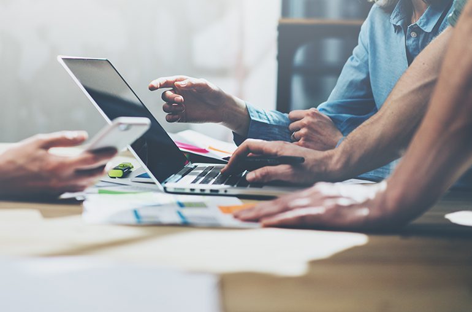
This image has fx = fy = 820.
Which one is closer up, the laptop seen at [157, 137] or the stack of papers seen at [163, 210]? The stack of papers.
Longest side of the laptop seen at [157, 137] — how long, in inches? 14.3 in.
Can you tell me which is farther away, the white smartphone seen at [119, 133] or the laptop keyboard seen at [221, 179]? The laptop keyboard.
